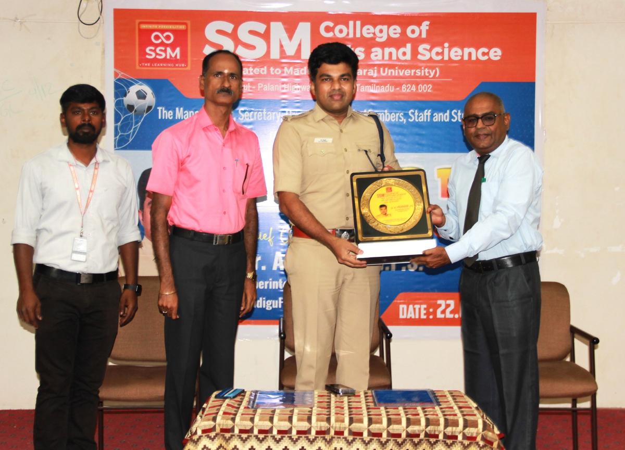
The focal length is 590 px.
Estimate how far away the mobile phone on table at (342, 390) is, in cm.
253.7
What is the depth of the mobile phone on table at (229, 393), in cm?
250.4
